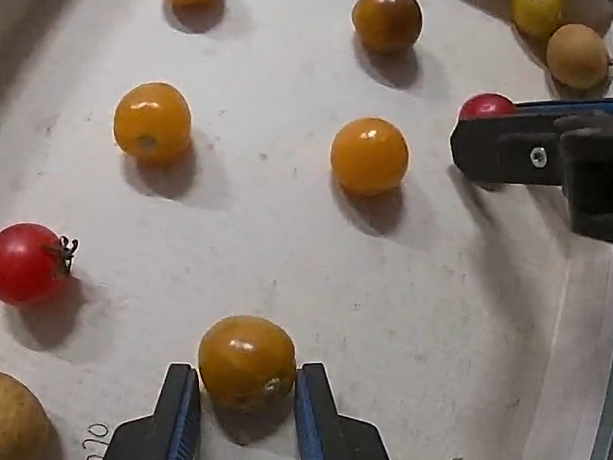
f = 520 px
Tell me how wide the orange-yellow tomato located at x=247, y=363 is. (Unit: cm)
2.3 centimetres

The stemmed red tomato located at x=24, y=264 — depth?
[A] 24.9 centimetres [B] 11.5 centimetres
[B] 11.5 centimetres

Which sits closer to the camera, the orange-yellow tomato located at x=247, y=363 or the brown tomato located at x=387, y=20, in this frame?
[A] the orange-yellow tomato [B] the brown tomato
[A] the orange-yellow tomato

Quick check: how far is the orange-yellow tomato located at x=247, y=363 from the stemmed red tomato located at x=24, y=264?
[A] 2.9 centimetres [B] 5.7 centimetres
[B] 5.7 centimetres

